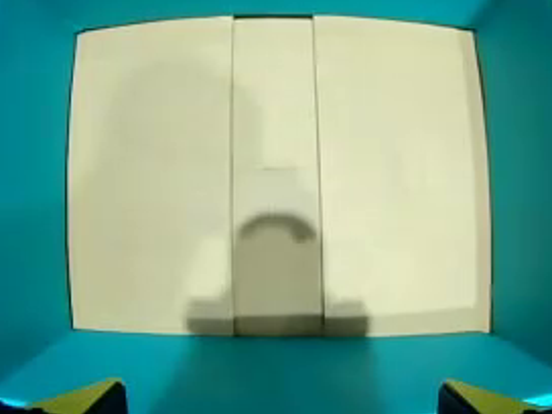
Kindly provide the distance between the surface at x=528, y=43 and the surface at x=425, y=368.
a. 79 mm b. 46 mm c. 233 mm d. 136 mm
c
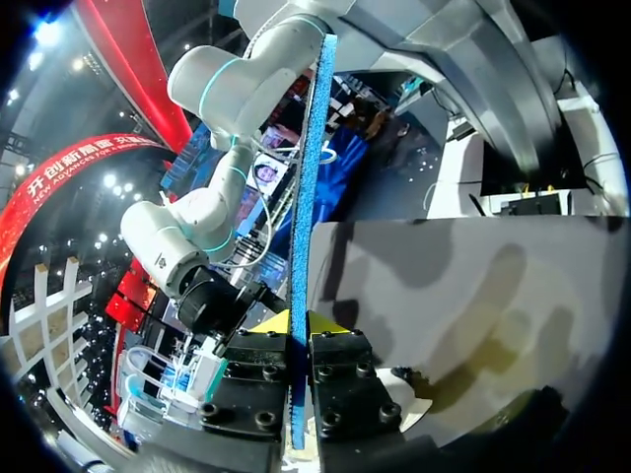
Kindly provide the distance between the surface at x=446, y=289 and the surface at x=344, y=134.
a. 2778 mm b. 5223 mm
a
